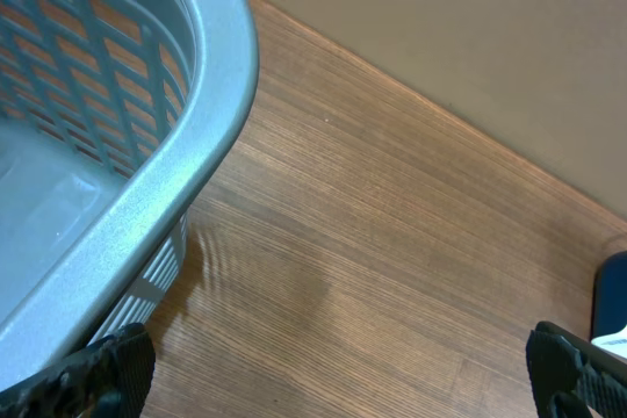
[request] How far above or below the gripper's pointing line does the grey basket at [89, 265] sit in the in-hand camera in mm?
[reply] Up: 19 mm
[request] Could you work out how far sideways the hand needs to shift to line up with the grey basket in mm?
[reply] Left: 62 mm
[request] Along the line the hand is pointing, how far ahead of the fingertips does the grey basket lie in mm?
[reply] Approximately 7 mm
